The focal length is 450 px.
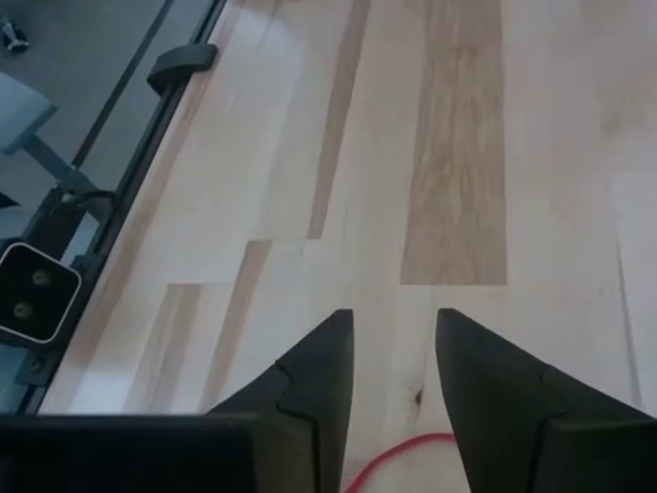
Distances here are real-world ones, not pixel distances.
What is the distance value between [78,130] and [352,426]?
2.234 m

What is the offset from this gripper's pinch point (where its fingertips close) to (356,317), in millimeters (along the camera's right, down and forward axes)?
(-4, 13, 92)

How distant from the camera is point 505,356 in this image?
0.251 feet

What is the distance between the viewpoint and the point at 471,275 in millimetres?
190

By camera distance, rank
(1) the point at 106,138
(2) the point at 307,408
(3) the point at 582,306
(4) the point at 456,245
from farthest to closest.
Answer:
(1) the point at 106,138
(4) the point at 456,245
(3) the point at 582,306
(2) the point at 307,408

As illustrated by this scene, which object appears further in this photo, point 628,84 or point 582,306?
point 628,84

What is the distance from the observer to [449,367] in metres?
0.092

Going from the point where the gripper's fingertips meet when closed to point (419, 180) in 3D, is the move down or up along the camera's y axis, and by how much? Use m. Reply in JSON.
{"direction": "up", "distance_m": 0.053}

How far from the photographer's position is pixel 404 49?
11.17 inches

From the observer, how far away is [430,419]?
16.7 centimetres

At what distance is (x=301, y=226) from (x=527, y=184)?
4.52 inches

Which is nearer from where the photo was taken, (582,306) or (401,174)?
(582,306)

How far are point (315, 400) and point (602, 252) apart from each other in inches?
6.37

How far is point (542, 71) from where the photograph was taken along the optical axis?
0.234m

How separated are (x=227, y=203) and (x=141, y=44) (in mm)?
2384

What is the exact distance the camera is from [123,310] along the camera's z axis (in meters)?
0.253

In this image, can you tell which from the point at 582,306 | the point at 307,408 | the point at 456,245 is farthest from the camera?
the point at 456,245

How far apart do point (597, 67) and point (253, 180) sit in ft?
0.651

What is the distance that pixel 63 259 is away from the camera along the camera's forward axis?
10.35 inches

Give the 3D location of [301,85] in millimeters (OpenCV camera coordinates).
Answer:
(-18, -109, 301)

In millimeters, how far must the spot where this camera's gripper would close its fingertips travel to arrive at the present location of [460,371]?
25

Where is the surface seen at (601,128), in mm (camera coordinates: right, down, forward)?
(131, -57, 204)

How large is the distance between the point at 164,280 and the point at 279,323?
81mm

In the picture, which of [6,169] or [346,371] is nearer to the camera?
[346,371]

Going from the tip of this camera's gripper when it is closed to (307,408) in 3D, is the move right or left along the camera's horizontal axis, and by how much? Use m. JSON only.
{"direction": "left", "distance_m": 0.020}

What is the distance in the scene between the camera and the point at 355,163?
248mm

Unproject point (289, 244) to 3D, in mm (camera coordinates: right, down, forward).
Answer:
(-20, -1, 235)
